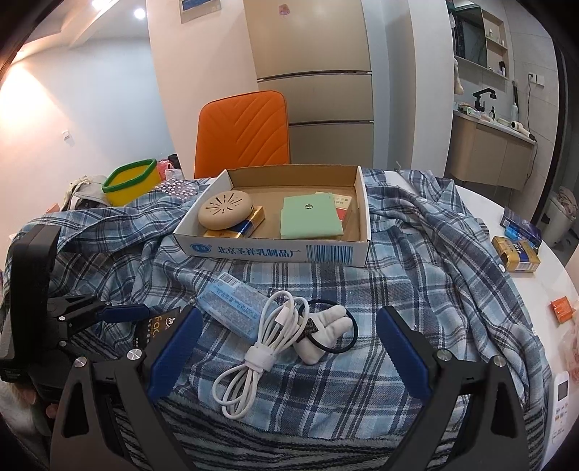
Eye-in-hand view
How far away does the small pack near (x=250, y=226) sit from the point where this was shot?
It's roughly 11.5 inches from the lens.

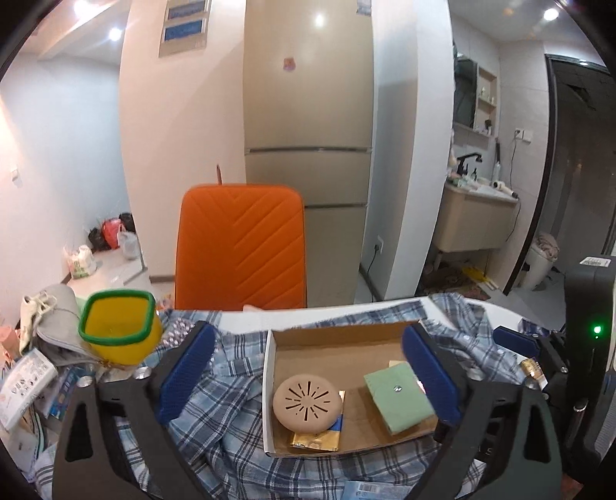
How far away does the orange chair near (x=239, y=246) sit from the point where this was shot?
It's roughly 22.8 inches from the lens.

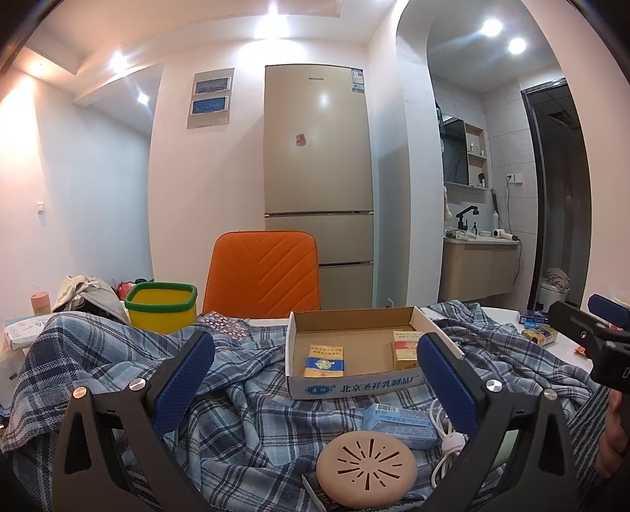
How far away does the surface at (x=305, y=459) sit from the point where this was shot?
It's roughly 6.5 inches from the lens.

